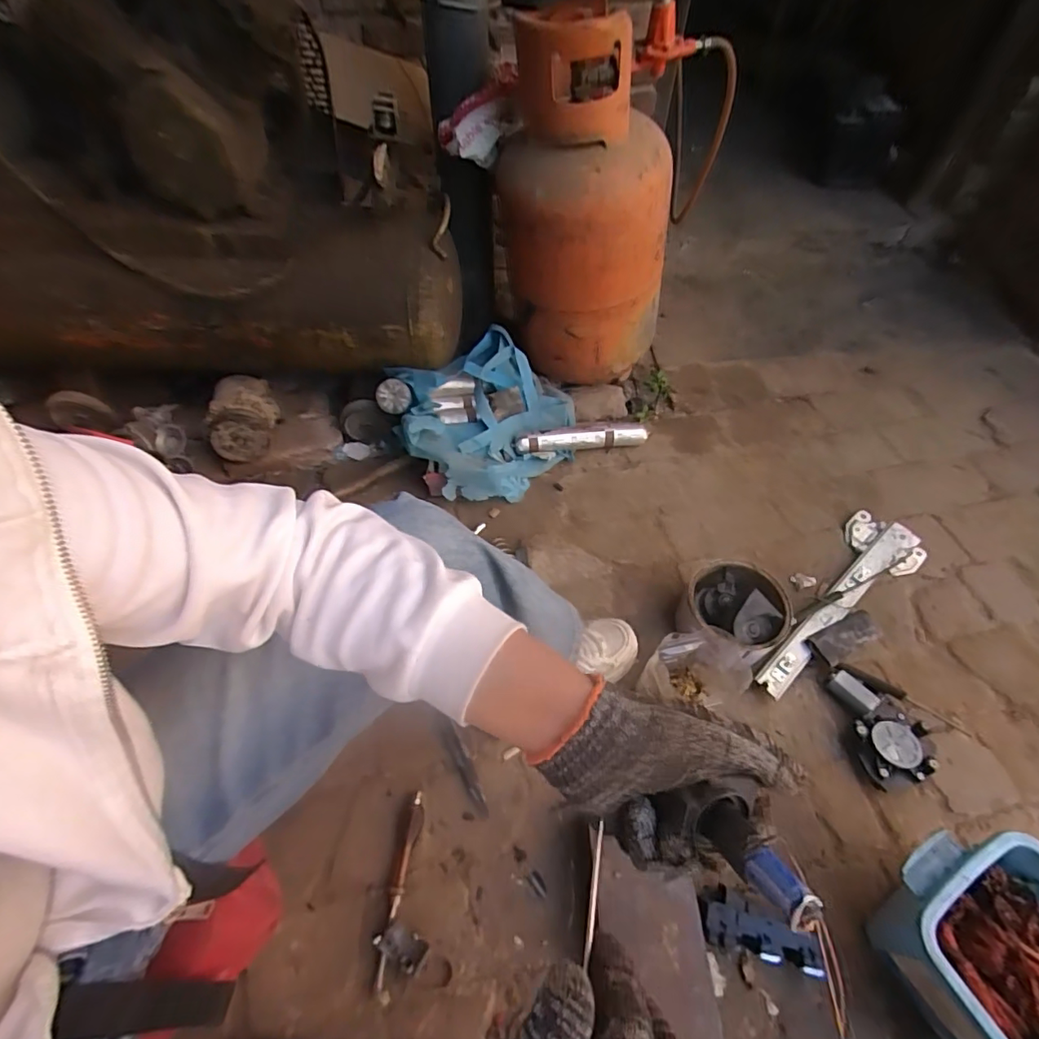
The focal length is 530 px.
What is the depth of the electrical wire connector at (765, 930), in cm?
62.1
